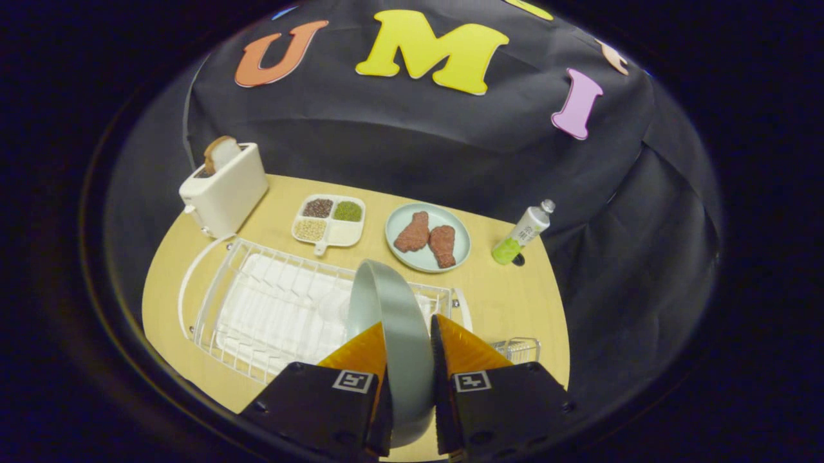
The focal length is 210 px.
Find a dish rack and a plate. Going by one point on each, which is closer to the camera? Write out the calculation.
Dish rack: pixel (270, 323), depth ~ 26.0 cm
Plate: pixel (419, 259), depth ~ 45.0 cm
Depths: 26.0 < 45.0
Closer: dish rack
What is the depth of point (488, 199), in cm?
69.5
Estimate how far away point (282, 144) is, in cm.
49.5
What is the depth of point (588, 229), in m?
0.71
